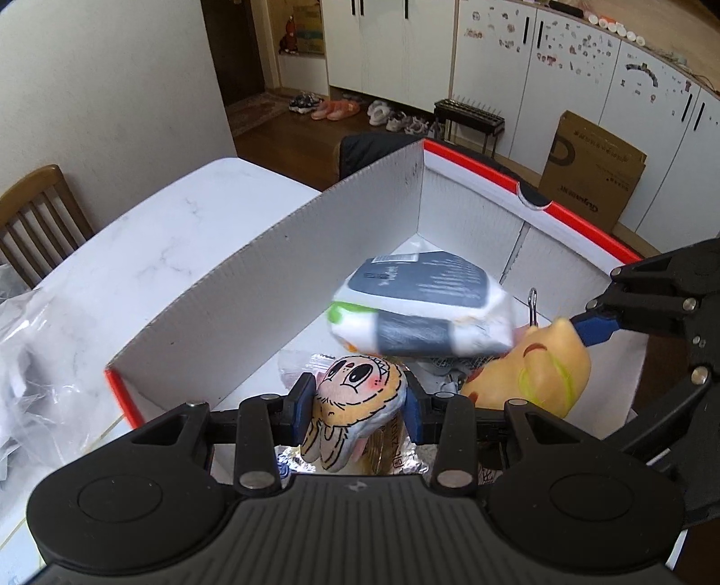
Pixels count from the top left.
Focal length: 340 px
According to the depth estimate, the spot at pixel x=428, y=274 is 214 millimetres from the camera.
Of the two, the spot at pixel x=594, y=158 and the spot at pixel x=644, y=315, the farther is the spot at pixel x=594, y=158.
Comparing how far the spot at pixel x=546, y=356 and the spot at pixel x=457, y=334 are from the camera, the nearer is the spot at pixel x=546, y=356.
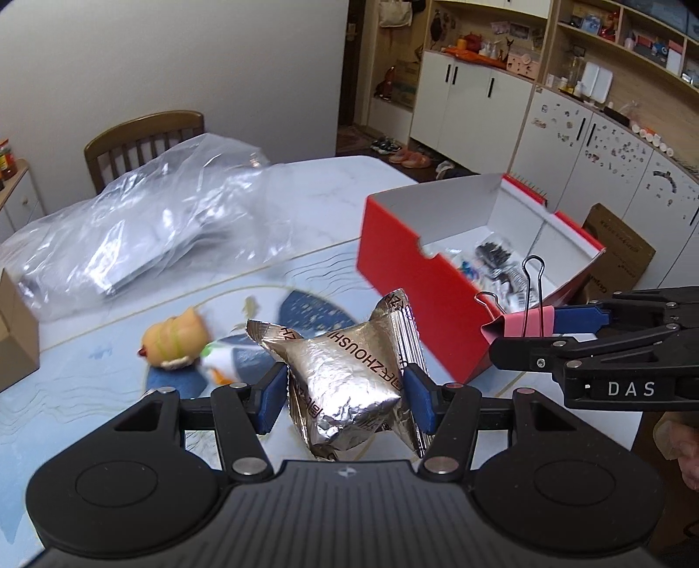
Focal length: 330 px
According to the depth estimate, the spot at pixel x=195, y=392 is 285 millimetres from the camera.
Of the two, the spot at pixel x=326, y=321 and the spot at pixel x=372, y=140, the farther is the spot at pixel x=372, y=140.
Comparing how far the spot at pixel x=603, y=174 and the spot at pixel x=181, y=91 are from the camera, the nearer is the spot at pixel x=181, y=91.
